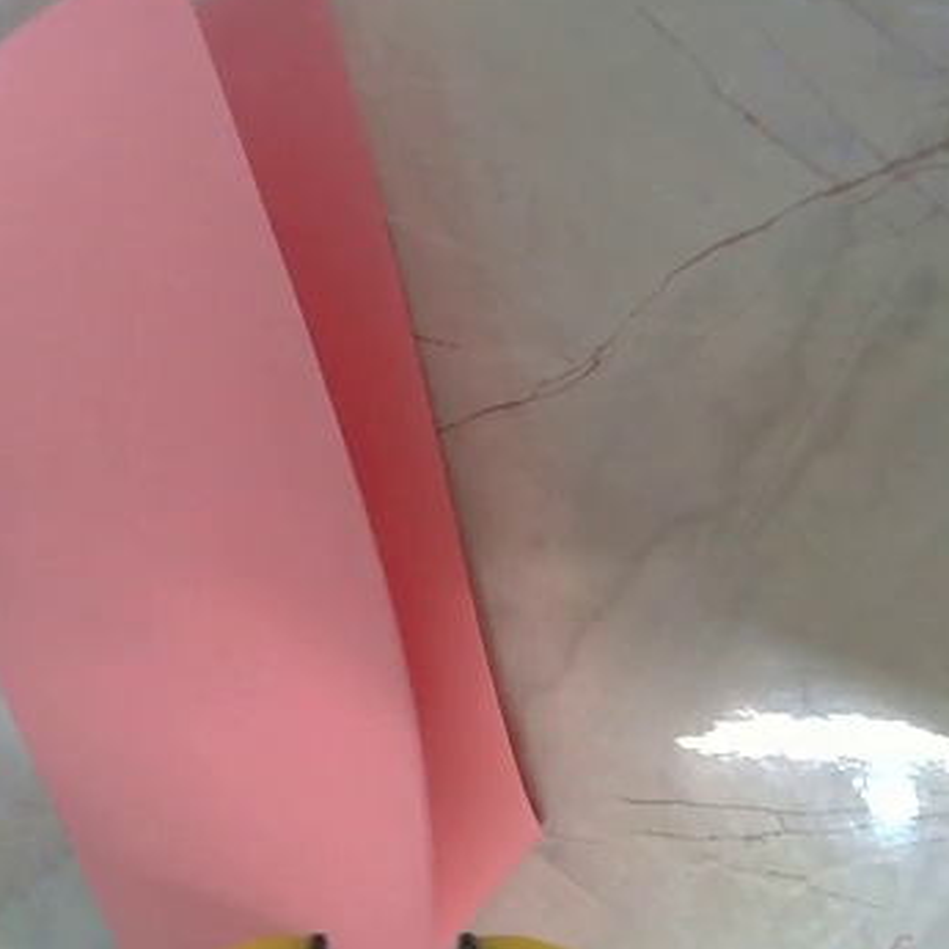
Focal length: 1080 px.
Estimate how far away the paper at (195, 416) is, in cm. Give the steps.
Real size ≈ 13.0 cm
Edge pixels: (22, 31), (434, 944)
Size in pixels = √((434 - 22)² + (944 - 31)²) = 1002 px
Depth = focal length · real size / size in pixels = 1080 · 13.0 / 1002 = 14.0 cm
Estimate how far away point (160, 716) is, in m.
0.17
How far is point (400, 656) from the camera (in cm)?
13.5
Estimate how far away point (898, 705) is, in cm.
10.4
